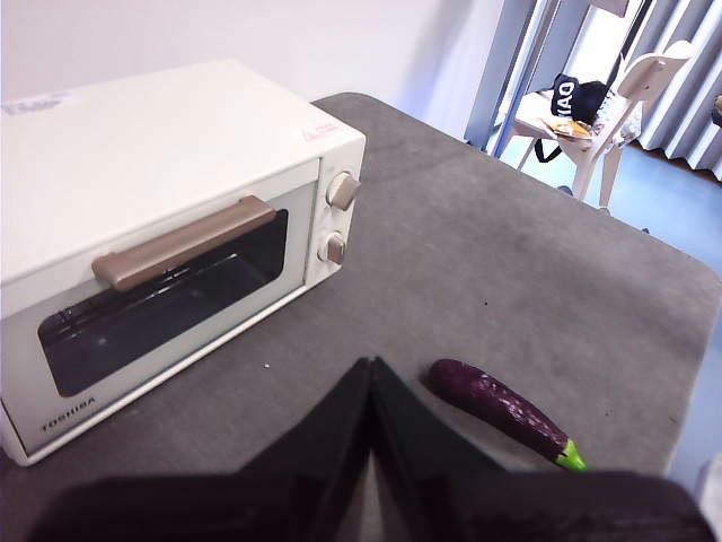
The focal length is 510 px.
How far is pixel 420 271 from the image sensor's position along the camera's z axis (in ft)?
2.244

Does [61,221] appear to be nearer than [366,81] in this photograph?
Yes

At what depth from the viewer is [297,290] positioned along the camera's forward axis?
56.7cm

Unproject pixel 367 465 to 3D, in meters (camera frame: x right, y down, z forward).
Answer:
(-0.001, 0.044, 0.116)

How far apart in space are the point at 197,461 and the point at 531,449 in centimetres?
31.4

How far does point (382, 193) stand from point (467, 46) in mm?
848

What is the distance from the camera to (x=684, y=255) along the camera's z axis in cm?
82.3

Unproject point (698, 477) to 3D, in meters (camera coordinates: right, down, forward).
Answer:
(0.350, 0.219, 0.545)

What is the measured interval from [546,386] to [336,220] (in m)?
0.296

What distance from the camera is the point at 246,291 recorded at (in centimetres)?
49.5

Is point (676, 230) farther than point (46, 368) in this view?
Yes

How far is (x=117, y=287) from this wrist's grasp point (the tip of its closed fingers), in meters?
0.255

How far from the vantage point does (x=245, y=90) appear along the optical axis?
1.718 ft

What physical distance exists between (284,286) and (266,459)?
18.41 inches

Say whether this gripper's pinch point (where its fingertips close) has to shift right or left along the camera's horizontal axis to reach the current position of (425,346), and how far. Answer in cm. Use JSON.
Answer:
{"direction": "right", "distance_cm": 6.3}

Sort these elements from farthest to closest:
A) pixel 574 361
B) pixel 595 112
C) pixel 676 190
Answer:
pixel 676 190 → pixel 595 112 → pixel 574 361

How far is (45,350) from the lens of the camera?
342 millimetres

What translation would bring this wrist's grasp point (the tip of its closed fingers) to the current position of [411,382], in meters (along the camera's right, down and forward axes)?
(0.043, 0.088, 0.420)

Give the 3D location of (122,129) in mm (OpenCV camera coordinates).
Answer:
(-205, -118, 427)

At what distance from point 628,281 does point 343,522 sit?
0.761m

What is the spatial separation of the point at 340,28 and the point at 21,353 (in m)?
0.862

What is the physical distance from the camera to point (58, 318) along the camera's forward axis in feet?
1.104

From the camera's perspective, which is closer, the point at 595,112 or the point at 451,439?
the point at 451,439

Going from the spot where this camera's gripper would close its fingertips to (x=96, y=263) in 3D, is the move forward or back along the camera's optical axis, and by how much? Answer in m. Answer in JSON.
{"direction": "forward", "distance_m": 0.207}

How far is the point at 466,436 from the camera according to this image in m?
0.507

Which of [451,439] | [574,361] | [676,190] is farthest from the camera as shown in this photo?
[676,190]

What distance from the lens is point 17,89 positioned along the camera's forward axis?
60.2cm
